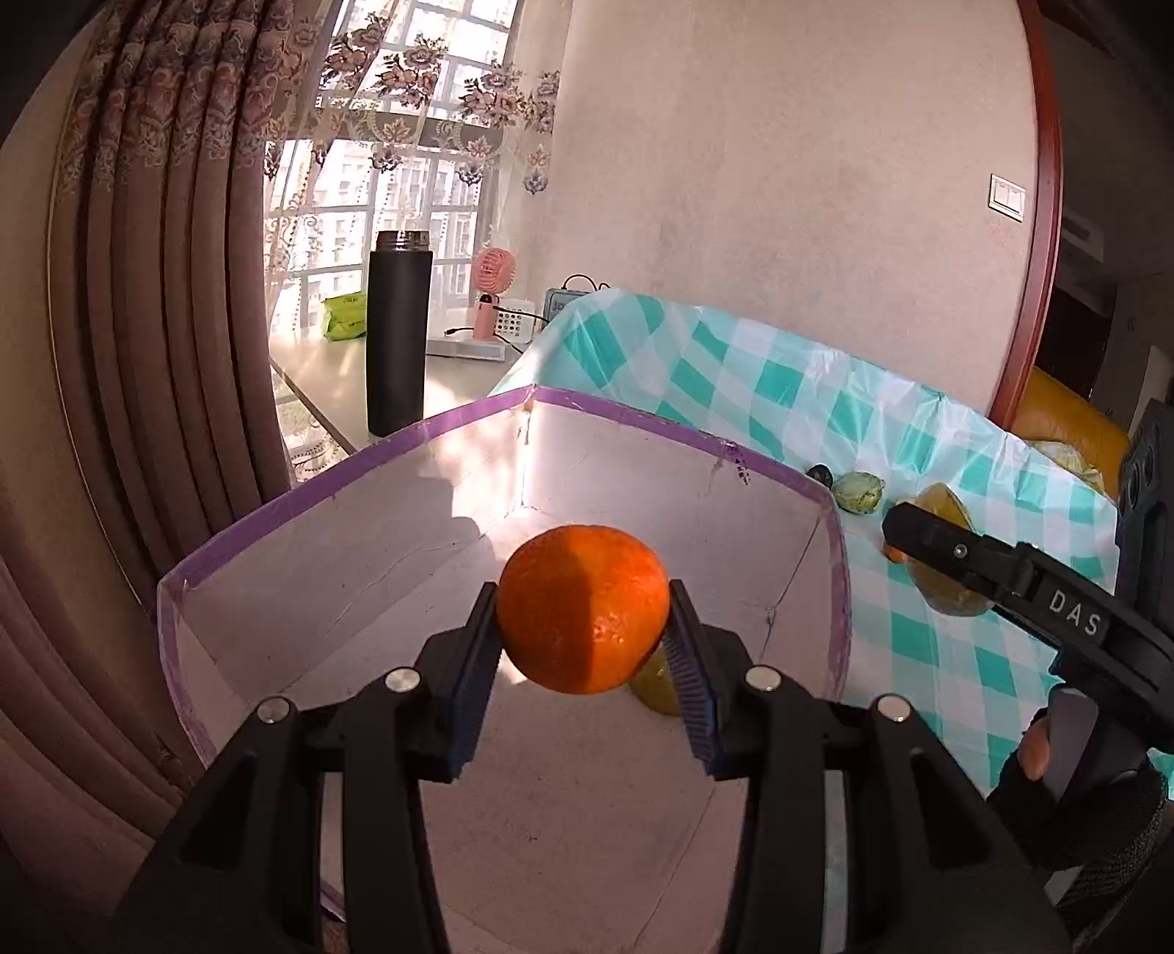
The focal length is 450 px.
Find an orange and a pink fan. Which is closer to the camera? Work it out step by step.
Orange: pixel (580, 594), depth ≈ 9.7 cm
Pink fan: pixel (495, 266), depth ≈ 74.8 cm
Depths: 9.7 < 74.8
Closer to the camera: orange
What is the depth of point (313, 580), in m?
0.222
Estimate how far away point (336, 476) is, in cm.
22.3
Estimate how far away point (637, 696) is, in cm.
25.7
